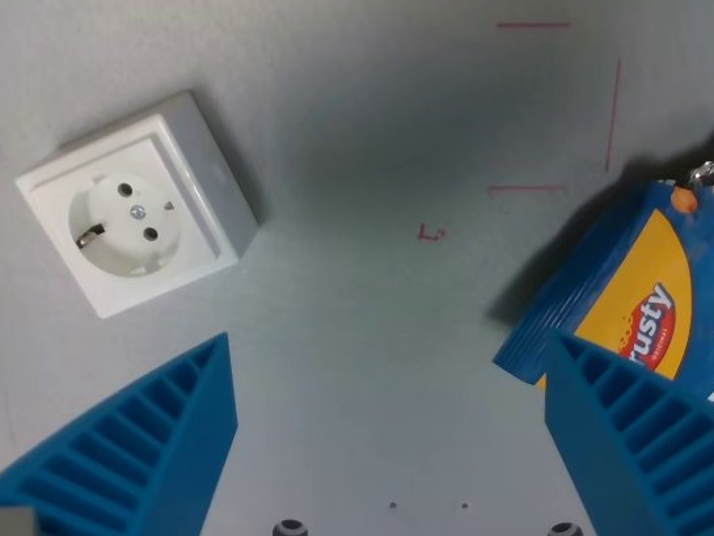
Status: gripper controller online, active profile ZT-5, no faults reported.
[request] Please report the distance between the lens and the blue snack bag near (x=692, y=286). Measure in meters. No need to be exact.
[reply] approx. 0.30 m
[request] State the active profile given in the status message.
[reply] The active profile is ZT-5.
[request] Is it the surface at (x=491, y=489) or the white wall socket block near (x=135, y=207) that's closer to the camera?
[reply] the white wall socket block near (x=135, y=207)
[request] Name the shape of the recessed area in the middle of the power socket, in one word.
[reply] Round
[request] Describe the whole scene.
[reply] A grey surface with a few thin red marks is seen from above, with two blue ribbed gripper fingers reaching in from the lower corners. A white power socket in a box-shaped housing sits at the upper left. A shiny blue and yellow-orange packet with a red logo lies at the right edge, partly out of view.
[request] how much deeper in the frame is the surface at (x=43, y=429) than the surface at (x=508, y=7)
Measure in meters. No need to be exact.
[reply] approx. 0.07 m
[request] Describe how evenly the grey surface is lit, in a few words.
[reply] Uneven, with soft darker shadows
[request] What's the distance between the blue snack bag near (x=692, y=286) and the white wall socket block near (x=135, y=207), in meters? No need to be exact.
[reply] approx. 0.21 m
